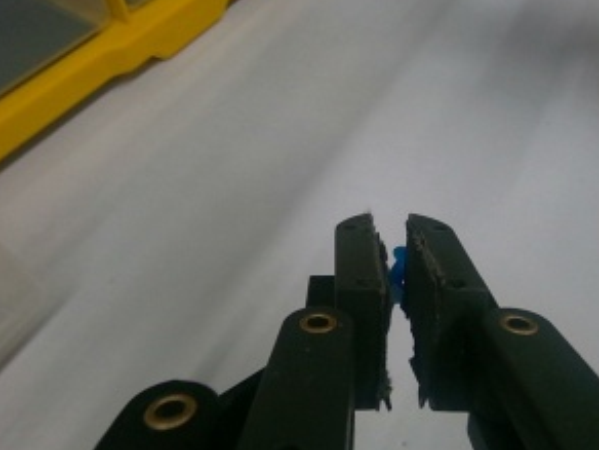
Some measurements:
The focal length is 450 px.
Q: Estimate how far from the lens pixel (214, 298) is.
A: 7.0 inches
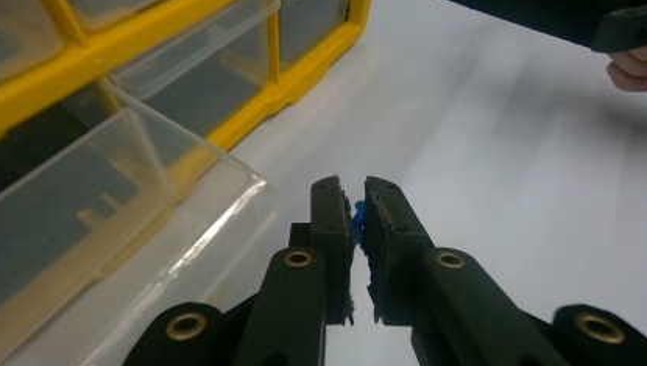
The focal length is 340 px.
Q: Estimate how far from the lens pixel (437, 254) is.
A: 2.7 inches
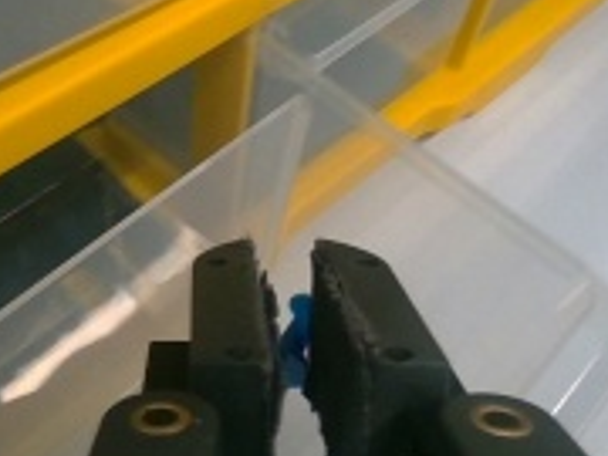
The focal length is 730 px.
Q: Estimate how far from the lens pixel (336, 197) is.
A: 10.3 inches
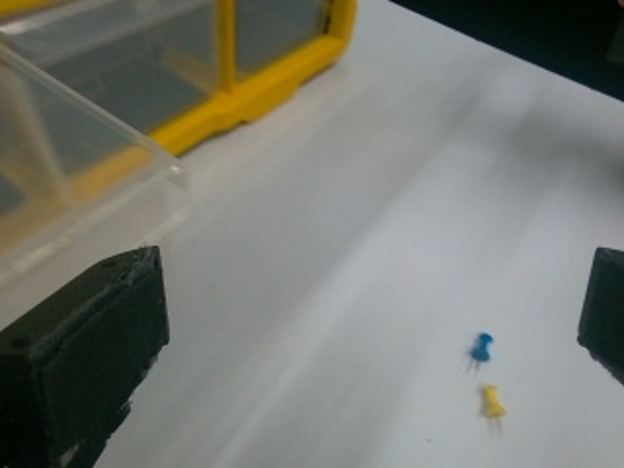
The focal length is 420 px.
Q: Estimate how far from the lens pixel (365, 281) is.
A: 9.0 inches
